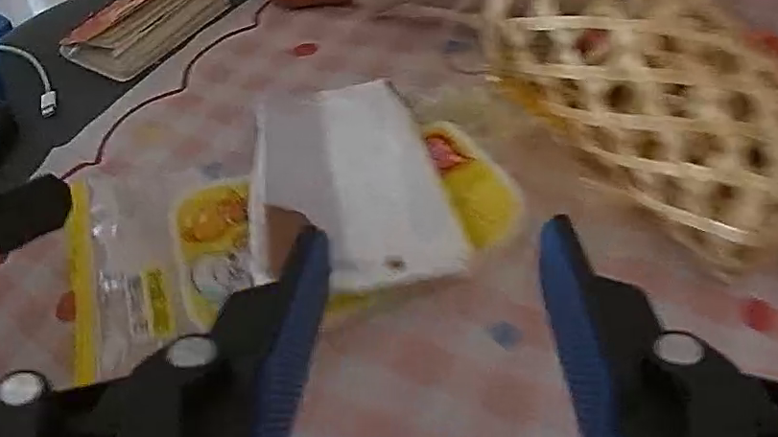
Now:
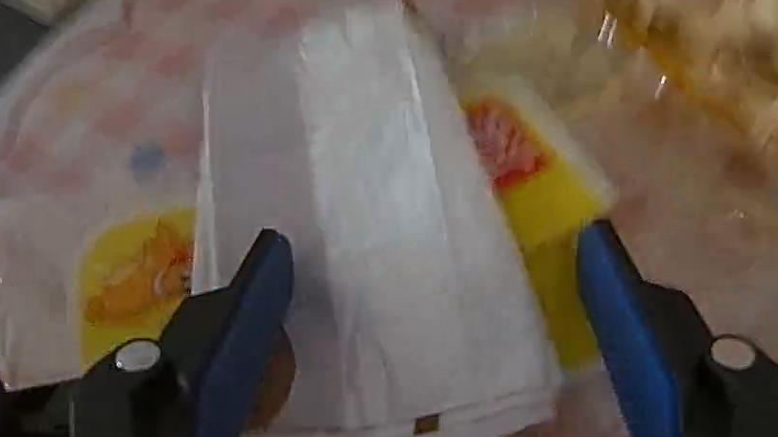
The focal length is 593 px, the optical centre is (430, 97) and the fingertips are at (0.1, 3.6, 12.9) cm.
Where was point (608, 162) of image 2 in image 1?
[505, 162]
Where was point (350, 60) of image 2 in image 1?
[356, 121]
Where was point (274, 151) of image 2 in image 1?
[307, 173]
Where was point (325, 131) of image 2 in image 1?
[342, 162]
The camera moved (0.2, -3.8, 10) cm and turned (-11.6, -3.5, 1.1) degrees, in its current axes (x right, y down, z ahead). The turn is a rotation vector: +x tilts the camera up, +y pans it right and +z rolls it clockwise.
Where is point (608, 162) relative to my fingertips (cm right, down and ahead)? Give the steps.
Match in image 1: (505, 162)
Lens distortion: small
Corrected for the turn = (505, 162) rotated by (11.6, 3.5, -1.1) degrees = (542, 40)
Disparity in y = 40 - 162 = -122 px
Pixels from centre = 40 - 97 = -57 px
Depth = (focal length × move down - pixels from centre × move ahead) / disparity = (593 × (-3.8) - (-57) × 10) / (-122) = (-2253.4 - (-570)) / (-122) = -1683.4 / (-122) = 13.8 cm
Right of the camera ≈ 4.3 cm
Down from the camera ≈ 1.6 cm
Offset = (right, down, depth) - fingertips = (4.3, 1.6, 13.8) - (0.1, 3.6, 12.9) = (4.2, -2.0, 0.9) cm
If I closed now, would that point be between the fingertips? maybe
